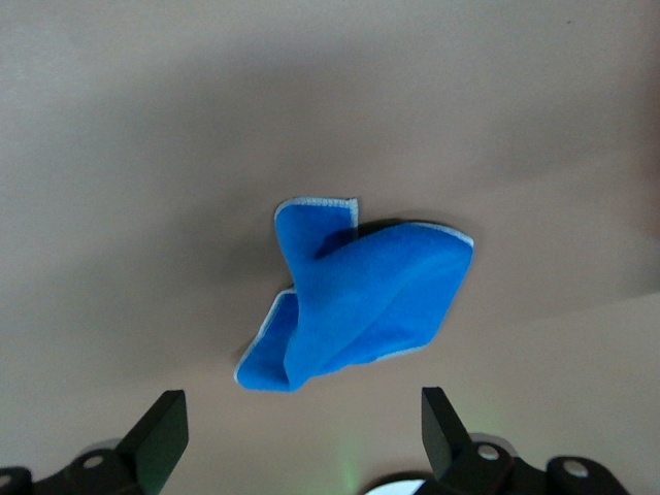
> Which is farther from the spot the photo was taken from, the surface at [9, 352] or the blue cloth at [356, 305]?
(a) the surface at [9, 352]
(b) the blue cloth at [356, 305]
a
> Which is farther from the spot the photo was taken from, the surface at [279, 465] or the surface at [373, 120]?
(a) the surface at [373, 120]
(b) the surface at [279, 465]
b
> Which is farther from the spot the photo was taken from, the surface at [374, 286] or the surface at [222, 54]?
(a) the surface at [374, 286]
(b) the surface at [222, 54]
a
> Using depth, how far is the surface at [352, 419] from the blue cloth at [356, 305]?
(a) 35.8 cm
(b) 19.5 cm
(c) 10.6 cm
b
